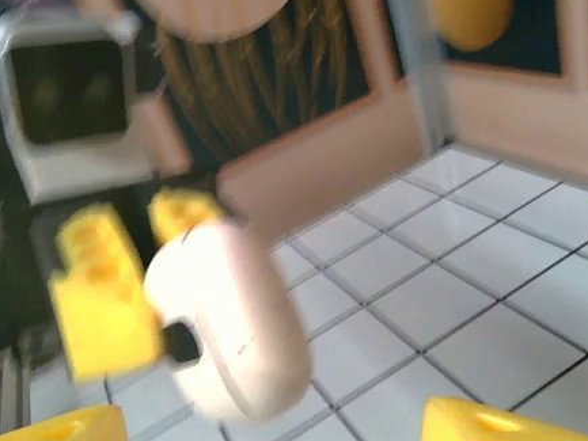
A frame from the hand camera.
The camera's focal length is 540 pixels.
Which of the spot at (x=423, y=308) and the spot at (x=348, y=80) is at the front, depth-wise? The spot at (x=423, y=308)
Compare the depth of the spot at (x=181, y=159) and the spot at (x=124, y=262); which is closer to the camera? The spot at (x=124, y=262)
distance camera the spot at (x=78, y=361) 14.8 centimeters
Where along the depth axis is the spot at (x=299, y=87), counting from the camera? 79.5 centimeters
